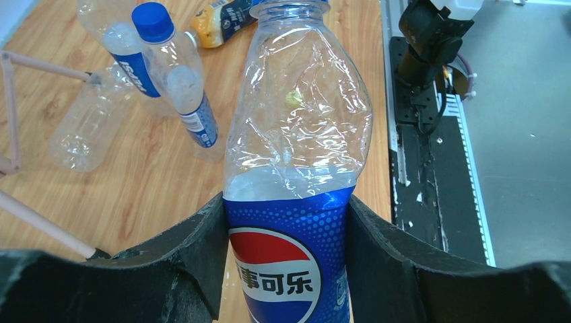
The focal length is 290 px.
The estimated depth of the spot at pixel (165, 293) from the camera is 6cm.
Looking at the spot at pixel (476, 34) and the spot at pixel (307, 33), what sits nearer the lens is the spot at pixel (307, 33).
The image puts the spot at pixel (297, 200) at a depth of 11cm.
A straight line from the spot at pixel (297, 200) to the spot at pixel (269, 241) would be 2cm long.
